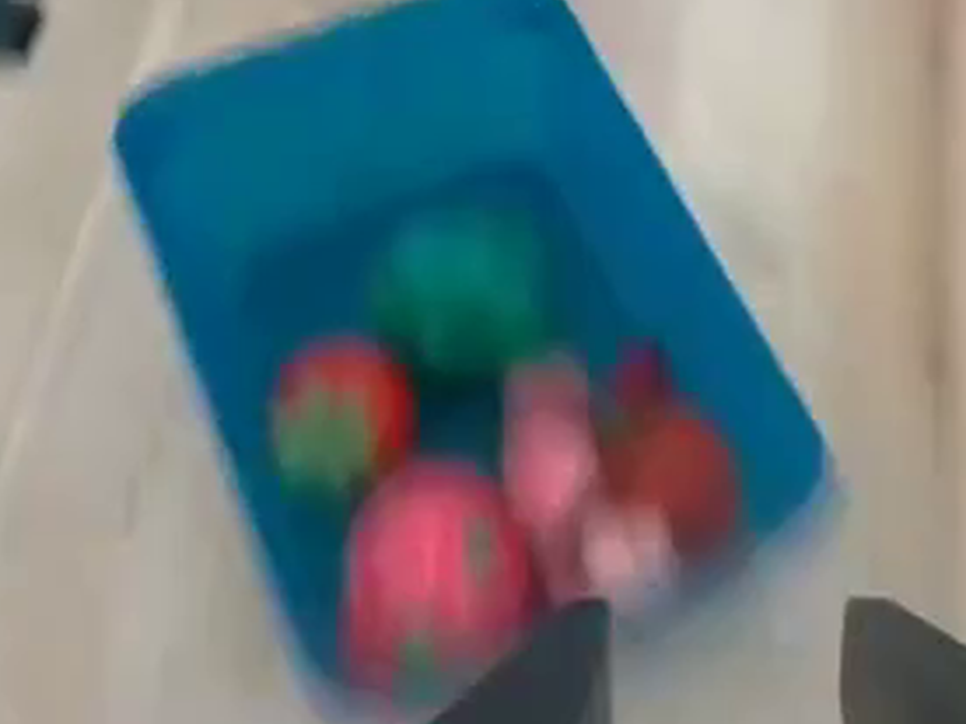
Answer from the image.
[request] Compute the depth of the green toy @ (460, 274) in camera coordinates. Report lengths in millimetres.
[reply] The depth is 308 mm.
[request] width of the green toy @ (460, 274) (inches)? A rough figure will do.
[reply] Maybe 2 in.
